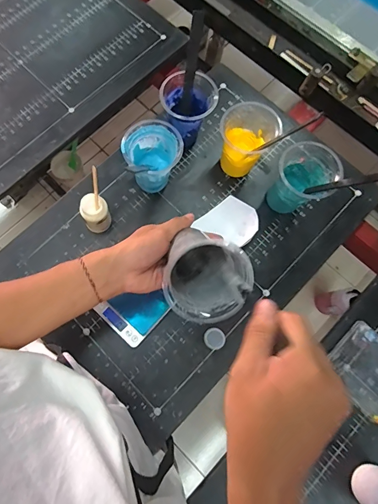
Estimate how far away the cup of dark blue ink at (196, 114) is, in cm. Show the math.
Endpoints: (184, 70), (184, 151)
Actual span ≈ 13.8 cm
Apparent span = 151 − 70 = 81 px
Focal length ≈ 350 px
Distance = focal length × actual span ÷ apparent span = 350 × 13.8 ÷ 81 = 59.6 cm
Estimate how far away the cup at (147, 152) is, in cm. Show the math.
Endpoints: (151, 120), (151, 193)
Actual span ≈ 12.2 cm
Apparent span = 193 − 120 = 73 px
Distance = focal length × actual span ÷ apparent span = 350 × 12.2 ÷ 73 = 58.5 cm
